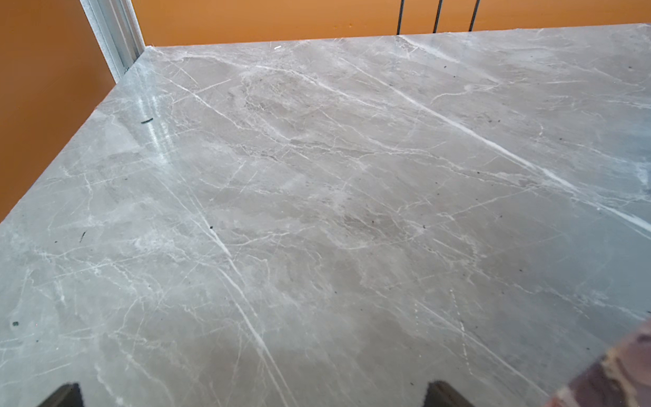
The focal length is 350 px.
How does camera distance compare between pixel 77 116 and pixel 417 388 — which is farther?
pixel 77 116

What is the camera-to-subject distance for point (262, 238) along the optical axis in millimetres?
224

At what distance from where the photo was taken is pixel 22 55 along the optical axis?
0.28m

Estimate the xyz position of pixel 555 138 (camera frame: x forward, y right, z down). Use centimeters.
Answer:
(28.6, 15.6, -4.2)

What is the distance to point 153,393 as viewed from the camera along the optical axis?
16.1cm

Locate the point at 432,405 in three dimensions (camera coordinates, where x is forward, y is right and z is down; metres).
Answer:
(0.100, 0.026, 0.049)

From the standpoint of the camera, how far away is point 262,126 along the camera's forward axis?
0.30 metres

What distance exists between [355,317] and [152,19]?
0.42m

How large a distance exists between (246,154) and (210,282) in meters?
0.11

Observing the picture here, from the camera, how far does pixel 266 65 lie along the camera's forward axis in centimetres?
37.4

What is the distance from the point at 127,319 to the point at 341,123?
0.696 feet

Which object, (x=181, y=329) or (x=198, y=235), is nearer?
(x=181, y=329)

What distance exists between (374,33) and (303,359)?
0.36m

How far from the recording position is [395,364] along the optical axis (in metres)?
0.18

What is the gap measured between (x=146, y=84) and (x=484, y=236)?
343 mm

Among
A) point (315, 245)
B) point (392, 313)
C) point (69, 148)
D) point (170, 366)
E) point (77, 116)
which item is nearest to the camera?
point (170, 366)

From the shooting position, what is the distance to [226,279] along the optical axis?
0.20 m

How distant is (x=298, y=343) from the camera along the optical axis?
0.18 metres

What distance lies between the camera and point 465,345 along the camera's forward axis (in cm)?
18.5

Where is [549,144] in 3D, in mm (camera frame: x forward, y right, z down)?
(283, 151, -39)

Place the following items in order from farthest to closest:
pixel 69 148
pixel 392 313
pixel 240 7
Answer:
pixel 240 7, pixel 69 148, pixel 392 313

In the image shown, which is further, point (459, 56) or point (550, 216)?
point (459, 56)
